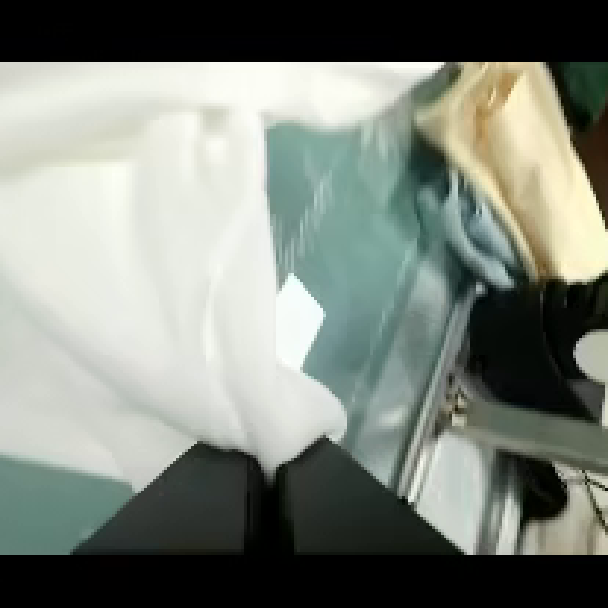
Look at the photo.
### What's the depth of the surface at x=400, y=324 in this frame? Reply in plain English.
The surface at x=400, y=324 is at a depth of 58.7 cm.

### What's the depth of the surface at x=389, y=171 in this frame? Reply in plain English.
The surface at x=389, y=171 is at a depth of 60.8 cm.

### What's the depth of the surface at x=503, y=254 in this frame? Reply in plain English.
The surface at x=503, y=254 is at a depth of 65.4 cm.

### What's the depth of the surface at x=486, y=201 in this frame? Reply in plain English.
The surface at x=486, y=201 is at a depth of 63.1 cm.

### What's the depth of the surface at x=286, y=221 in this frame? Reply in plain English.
The surface at x=286, y=221 is at a depth of 49.7 cm.

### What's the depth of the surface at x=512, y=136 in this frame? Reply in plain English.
The surface at x=512, y=136 is at a depth of 63.0 cm.

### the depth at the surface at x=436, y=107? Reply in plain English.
The surface at x=436, y=107 appears at a camera distance of 61.9 cm.

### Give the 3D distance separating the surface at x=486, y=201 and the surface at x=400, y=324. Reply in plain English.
Between the surface at x=486, y=201 and the surface at x=400, y=324, the distance is 14.2 cm.

